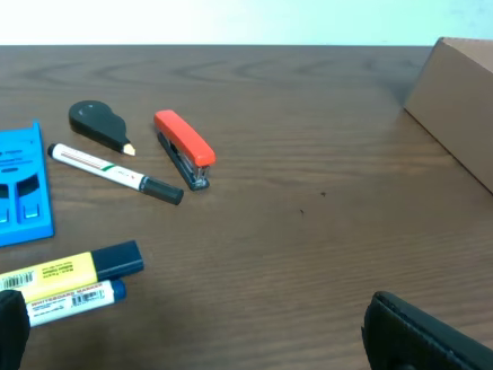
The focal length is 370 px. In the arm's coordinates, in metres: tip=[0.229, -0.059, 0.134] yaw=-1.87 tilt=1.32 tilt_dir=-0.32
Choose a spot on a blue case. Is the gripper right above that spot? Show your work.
Blue case: at (14, 216)
Going straight down, the gripper lands: below the picture
Offset right in the picture ≈ -0.123 m
Offset up in the picture ≈ 0.141 m
Picture right, in the arm's axes = (cos(yaw), sin(yaw)) = (cos(-1.87), sin(-1.87)) = (-0.295, -0.956)
Picture up, in the arm's axes = (-sin(yaw), cos(yaw)) = (0.956, -0.295)
Move = offset right · picture right + offset up · picture up = -0.123 · (-0.295, -0.956) + 0.141 · (0.956, -0.295) = (0.171, 0.076) m
New position = tip + move = (0.229, -0.059) + (0.171, 0.076) = (0.400, 0.017) m
Distance to move = √(0.171² + 0.076²) = 0.187 m
Lined up (within 0.02 m)? 0.187 ≥ 0.02, so no
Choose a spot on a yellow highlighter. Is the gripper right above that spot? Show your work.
Yellow highlighter: at (51, 278)
Going straight down, the gripper lands: below the picture
Offset right in the picture ≈ -0.081 m
Offset up in the picture ≈ 0.092 m
Picture right, in the arm's axes = (cos(yaw), sin(yaw)) = (cos(-1.87), sin(-1.87)) = (-0.295, -0.956)
Picture up, in the arm's axes = (-sin(yaw), cos(yaw)) = (0.956, -0.295)
Move = offset right · picture right + offset up · picture up = -0.081 · (-0.295, -0.956) + 0.092 · (0.956, -0.295) = (0.112, 0.050) m
New position = tip + move = (0.229, -0.059) + (0.112, 0.050) = (0.341, -0.009) m
Distance to move = √(0.112² + 0.050²) = 0.123 m
Lined up (within 0.02 m)? 0.123 ≥ 0.02, so no
